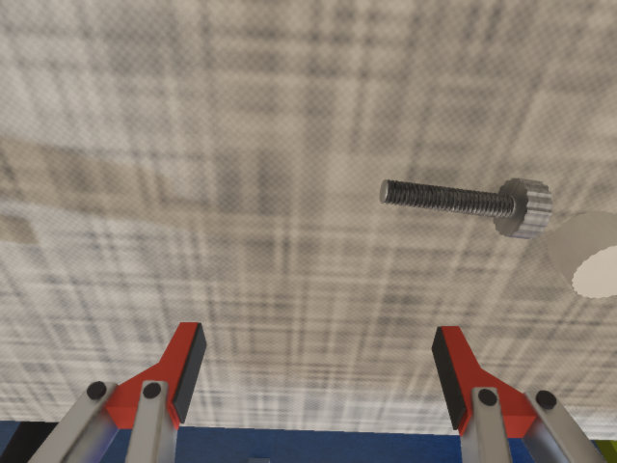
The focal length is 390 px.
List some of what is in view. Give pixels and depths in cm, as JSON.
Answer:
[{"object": "bolt", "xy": [512, 207], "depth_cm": 12.2}]

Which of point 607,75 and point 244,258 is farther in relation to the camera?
point 244,258

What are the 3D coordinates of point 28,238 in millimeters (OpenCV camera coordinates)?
(-106, 3, 147)

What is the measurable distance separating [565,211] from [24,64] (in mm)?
178

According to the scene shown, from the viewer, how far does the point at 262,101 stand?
11.5cm

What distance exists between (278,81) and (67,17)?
57 millimetres

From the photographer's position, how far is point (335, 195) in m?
0.14

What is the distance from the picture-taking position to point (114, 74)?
110 millimetres

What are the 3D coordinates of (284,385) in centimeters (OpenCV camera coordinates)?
(-1.3, 8.3, 20.9)

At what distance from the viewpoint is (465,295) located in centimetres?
16.6

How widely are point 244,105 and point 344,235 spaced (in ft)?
0.19

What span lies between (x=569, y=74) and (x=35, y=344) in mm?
241

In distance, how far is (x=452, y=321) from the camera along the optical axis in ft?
0.58

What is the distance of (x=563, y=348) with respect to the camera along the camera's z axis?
188 millimetres

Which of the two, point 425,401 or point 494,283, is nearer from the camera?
point 494,283

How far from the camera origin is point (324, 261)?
15.4 centimetres

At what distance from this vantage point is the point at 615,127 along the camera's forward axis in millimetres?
120

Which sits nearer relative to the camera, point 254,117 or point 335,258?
point 254,117
